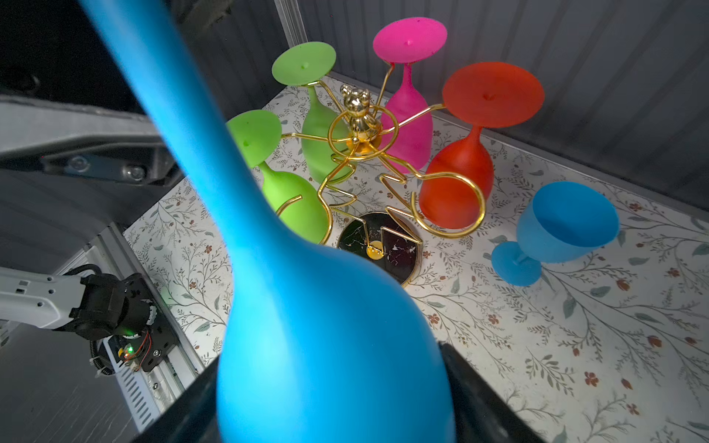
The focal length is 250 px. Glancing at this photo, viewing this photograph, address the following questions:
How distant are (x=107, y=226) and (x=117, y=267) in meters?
0.149

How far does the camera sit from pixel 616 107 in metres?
0.414

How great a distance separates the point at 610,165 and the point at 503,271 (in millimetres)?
309

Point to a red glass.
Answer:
[452,200]

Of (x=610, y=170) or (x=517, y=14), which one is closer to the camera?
(x=517, y=14)

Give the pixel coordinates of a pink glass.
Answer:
(408, 126)

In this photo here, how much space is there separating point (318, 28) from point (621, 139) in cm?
75.2

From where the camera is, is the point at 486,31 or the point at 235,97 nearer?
the point at 486,31

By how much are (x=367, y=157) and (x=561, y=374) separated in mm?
406

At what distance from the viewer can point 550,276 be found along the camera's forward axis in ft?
1.341

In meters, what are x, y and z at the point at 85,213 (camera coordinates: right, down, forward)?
(-0.635, -0.006, 0.615)

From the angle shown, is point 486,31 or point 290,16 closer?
point 486,31

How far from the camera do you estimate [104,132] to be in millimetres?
80

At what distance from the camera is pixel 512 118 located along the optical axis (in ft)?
0.637

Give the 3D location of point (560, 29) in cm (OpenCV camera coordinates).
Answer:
(34.8, -27.7, 39.3)

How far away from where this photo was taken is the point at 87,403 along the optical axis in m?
0.458

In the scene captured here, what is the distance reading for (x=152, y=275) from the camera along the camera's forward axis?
0.562m

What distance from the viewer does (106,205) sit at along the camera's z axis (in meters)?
0.641

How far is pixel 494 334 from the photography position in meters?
0.386
